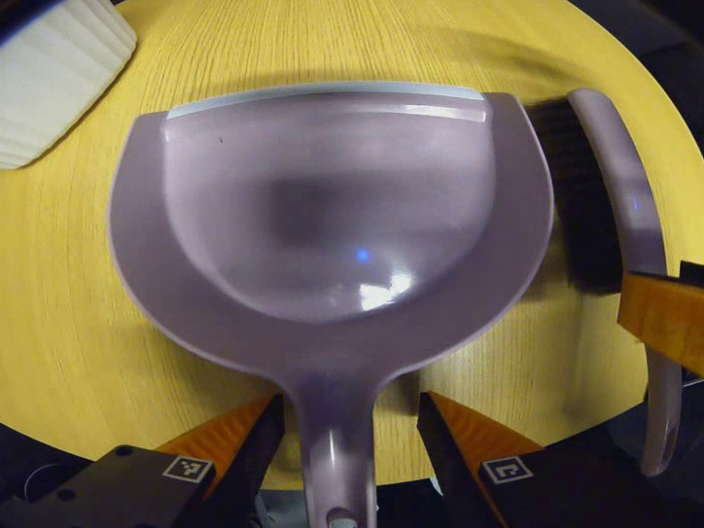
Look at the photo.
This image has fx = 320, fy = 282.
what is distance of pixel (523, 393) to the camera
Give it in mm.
About 147 millimetres
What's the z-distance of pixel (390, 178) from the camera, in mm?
About 135 millimetres
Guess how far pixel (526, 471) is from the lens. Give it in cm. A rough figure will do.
About 6 centimetres
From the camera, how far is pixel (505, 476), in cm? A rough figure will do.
About 6 centimetres
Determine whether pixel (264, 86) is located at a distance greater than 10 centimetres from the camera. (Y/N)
Y
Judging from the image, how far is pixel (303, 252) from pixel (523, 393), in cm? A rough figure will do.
About 15 centimetres
